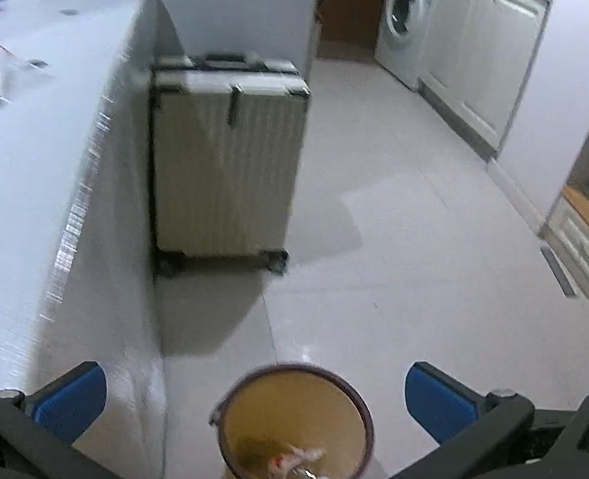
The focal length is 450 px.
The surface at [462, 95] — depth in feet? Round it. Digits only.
7
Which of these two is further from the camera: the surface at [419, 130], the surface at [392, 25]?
surface at [392, 25]
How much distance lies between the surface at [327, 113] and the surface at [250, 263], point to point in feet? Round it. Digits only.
4
